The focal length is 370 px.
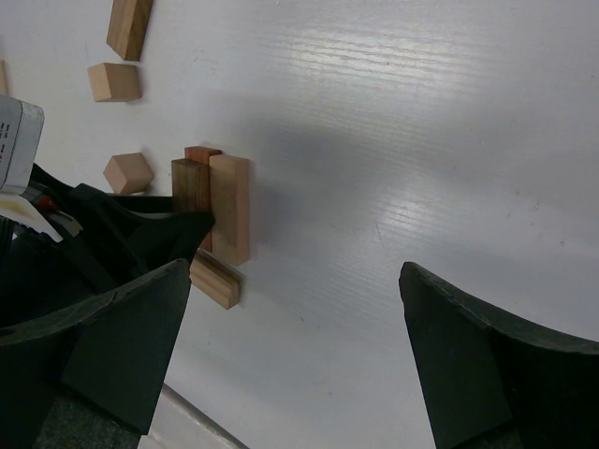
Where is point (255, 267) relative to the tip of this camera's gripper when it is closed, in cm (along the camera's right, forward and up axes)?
(-3.9, 16.8, -2.0)

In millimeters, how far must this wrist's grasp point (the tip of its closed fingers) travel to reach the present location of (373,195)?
109

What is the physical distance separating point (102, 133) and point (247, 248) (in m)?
0.224

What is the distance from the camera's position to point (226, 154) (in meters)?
0.302

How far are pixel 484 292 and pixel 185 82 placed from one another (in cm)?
27.5

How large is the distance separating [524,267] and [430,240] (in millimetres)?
52

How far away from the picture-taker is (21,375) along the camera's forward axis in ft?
0.210

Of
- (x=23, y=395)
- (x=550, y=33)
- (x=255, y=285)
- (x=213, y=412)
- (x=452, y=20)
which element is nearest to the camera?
(x=23, y=395)

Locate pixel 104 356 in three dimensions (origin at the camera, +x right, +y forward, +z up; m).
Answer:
(-0.049, 0.089, -0.033)

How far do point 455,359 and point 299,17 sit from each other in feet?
0.736

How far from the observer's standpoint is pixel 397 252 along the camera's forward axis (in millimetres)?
241

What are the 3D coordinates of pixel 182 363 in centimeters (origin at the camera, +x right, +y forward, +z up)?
(-14.5, 42.8, -16.5)

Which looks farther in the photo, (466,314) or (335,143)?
(335,143)

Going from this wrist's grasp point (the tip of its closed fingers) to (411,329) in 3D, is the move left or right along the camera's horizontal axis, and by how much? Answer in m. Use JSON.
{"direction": "right", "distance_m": 0.043}

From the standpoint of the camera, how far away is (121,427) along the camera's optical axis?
9.7cm

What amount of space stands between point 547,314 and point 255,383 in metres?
0.268

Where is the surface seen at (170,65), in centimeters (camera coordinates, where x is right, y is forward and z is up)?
(-11.6, 31.1, 13.3)

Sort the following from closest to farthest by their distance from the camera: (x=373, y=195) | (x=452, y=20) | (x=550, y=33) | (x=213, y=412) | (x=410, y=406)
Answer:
(x=550, y=33) < (x=452, y=20) < (x=373, y=195) < (x=410, y=406) < (x=213, y=412)

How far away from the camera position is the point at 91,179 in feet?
1.424

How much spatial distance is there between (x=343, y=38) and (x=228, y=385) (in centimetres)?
34.6

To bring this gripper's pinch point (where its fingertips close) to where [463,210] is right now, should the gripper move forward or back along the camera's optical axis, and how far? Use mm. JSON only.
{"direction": "forward", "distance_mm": 62}

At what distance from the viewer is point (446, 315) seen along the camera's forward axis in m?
0.098

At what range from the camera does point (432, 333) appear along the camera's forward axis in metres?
0.110

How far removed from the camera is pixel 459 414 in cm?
9.1

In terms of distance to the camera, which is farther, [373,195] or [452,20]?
[373,195]

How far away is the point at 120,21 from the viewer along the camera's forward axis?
12.25 inches
